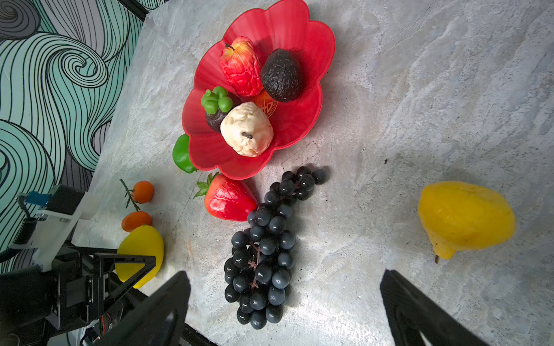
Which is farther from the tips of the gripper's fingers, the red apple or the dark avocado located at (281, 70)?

The red apple.

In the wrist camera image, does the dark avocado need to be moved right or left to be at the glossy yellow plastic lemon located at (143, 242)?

Left.

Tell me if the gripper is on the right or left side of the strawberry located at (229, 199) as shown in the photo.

Right.

